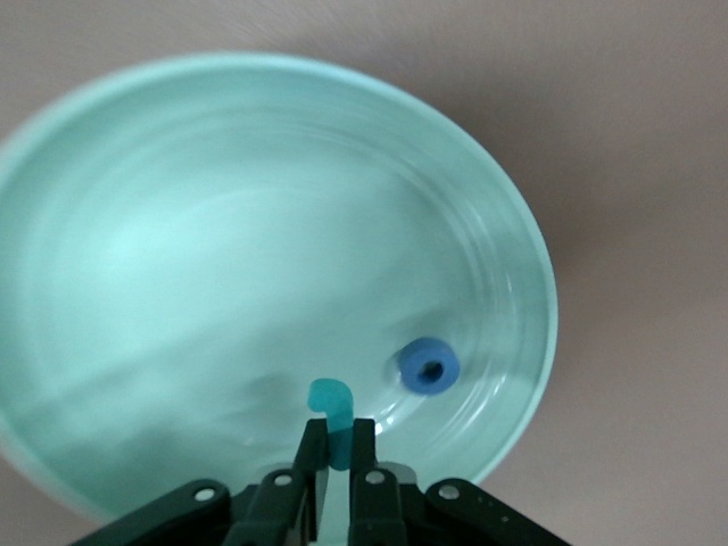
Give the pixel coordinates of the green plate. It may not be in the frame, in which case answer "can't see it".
135,170
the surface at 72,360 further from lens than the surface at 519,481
Nope
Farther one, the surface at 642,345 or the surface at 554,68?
The surface at 642,345 is the farther one.
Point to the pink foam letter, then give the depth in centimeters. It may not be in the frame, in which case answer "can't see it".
can't see it
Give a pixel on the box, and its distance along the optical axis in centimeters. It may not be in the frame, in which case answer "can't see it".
can't see it
